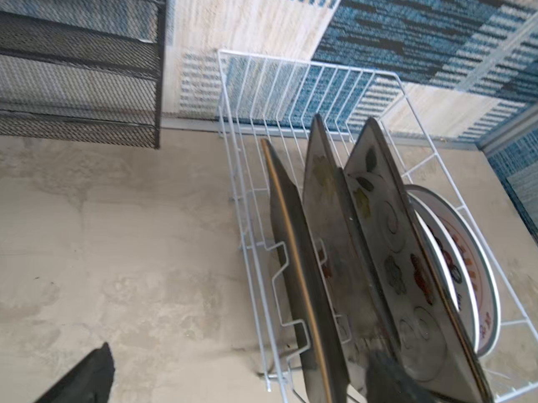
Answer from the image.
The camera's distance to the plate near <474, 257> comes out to 0.266m.
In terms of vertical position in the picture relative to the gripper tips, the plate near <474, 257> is further up.
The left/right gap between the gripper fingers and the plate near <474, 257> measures 0.230m right.
